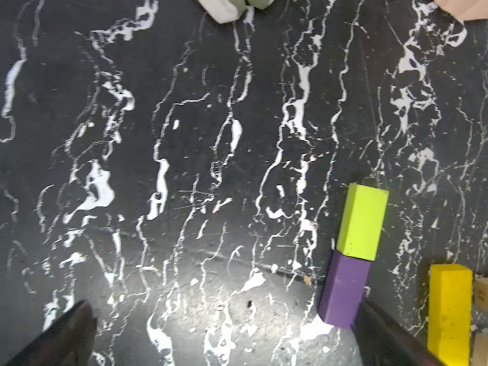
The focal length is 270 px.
hmm, the purple block at (346,271)... left of my hand or right?
Options: right | left
right
Would the hand remain short of the lime green block at (357,238) following a 5 cm forward move along its axis?
Options: Yes | No
Yes
Tell me the along-axis distance from the gripper's tips to the purple block at (346,271).
Options: 16.0 cm | 11.0 cm
11.0 cm
Find the depth of the yellow block at (450,299).
Options: 44.9 cm | 24.5 cm | 13.4 cm
24.5 cm
Tell me whether the yellow block at (450,299) is left or right of the end effector.
Options: right | left
right
